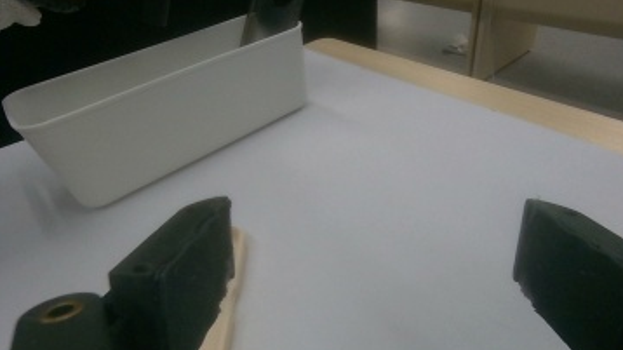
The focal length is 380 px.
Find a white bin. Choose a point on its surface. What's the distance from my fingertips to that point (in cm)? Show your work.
Where the fingertips would meet: pixel (368, 213), depth: about 11.2 cm
White bin: pixel (127, 117), depth: about 32.1 cm
Ahead = object depth - fingertip depth = 32.1 - 11.2 = 20.9 cm
Right of the fingertips: about -18.9 cm
Down from the fingertips: about -7.0 cm
Straight-line distance = sqrt(ahead^2 + right^2 + down^2) = sqrt(20.9^2 + (-18.9)^2 + (-7.0)^2) = 29.0 cm
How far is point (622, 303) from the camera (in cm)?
6.5
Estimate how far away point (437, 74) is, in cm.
54.0
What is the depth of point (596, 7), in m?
1.337
